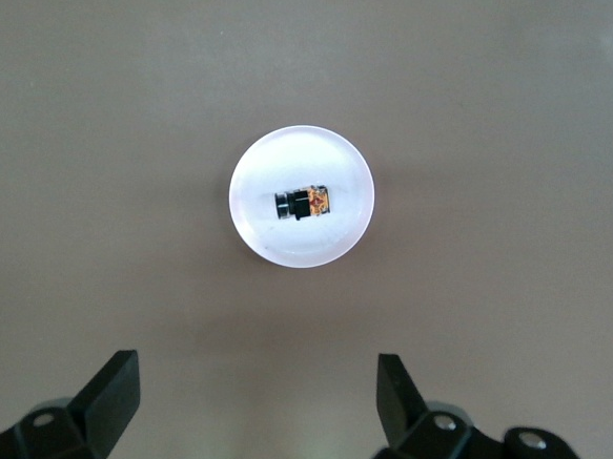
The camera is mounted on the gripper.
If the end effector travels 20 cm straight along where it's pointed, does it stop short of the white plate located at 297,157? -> Yep.
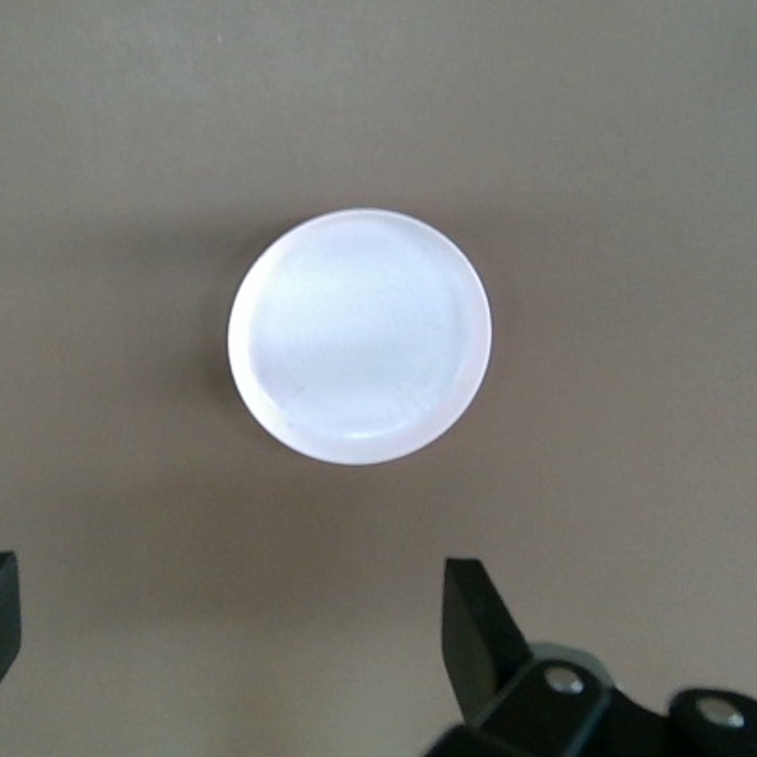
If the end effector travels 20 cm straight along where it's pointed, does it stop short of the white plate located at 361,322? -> Yep.
